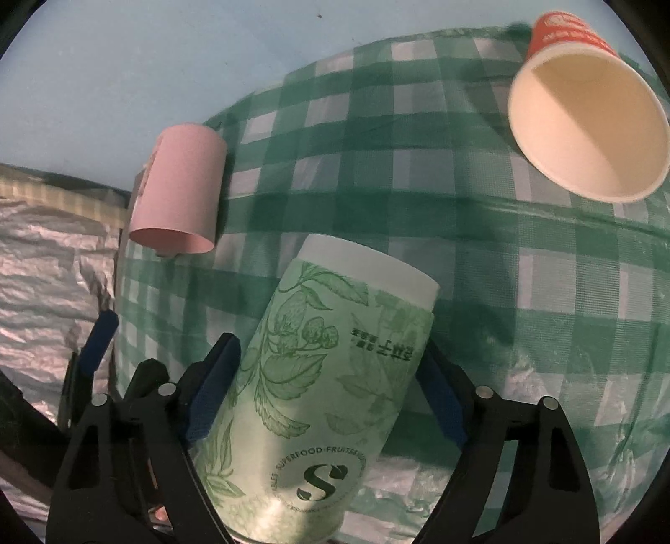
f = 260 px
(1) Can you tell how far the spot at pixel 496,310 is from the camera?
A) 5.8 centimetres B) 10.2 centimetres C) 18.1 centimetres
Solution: B)
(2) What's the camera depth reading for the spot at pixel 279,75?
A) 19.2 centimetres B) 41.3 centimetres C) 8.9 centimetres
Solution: A)
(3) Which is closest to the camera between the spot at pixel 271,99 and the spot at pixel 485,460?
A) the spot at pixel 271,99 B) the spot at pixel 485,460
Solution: B)
